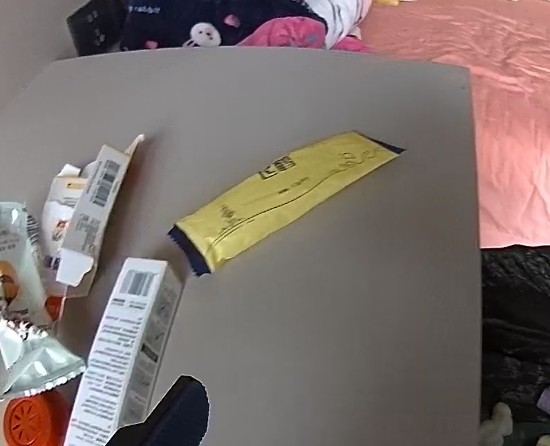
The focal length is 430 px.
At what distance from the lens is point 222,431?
186 mm

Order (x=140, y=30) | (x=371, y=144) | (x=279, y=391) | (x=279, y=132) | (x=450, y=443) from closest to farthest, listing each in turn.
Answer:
1. (x=450, y=443)
2. (x=279, y=391)
3. (x=371, y=144)
4. (x=279, y=132)
5. (x=140, y=30)

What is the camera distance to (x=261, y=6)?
0.504 metres

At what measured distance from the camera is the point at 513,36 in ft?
3.128

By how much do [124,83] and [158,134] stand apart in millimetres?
114

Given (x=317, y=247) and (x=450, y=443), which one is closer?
(x=450, y=443)

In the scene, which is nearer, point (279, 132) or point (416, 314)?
point (416, 314)

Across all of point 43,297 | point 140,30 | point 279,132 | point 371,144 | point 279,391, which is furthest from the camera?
point 140,30

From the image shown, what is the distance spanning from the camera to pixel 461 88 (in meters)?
0.333

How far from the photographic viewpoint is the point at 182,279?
243 mm

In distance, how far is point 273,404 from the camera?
0.191 metres

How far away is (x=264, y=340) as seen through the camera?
0.700 feet

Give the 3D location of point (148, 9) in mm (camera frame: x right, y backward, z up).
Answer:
(-191, -526, 295)

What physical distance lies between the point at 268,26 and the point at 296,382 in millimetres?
424

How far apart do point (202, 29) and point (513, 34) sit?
90.5cm

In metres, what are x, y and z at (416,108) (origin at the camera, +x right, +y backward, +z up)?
(0.108, -0.318, 0.094)

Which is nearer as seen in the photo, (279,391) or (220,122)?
(279,391)

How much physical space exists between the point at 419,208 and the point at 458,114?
0.110 metres

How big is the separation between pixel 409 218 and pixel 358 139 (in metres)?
0.065

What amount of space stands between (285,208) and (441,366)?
0.398 ft

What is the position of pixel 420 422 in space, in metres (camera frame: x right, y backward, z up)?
(0.065, -0.175, -0.093)

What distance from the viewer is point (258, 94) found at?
34.8 cm

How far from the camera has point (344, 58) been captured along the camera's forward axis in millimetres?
374
